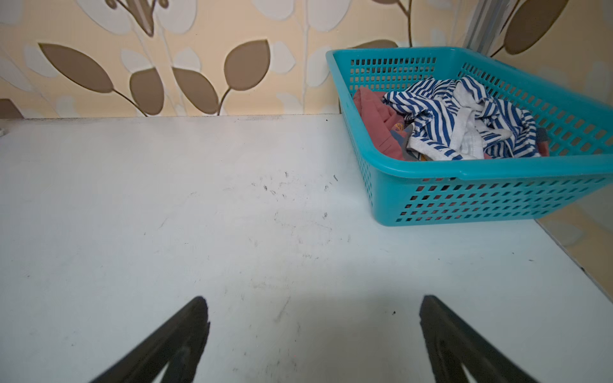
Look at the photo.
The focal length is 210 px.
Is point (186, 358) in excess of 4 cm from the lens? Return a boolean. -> True
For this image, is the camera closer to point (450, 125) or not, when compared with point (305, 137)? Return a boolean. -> True
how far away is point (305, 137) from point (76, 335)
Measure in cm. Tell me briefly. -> Looks like 34 cm.
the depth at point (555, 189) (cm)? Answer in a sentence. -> The camera is 19 cm from point (555, 189).
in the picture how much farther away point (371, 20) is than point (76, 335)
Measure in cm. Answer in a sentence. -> It's 22 cm farther away.
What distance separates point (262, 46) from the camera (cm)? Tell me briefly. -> Estimated at 41 cm.
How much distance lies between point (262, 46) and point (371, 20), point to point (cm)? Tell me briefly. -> Just about 21 cm.
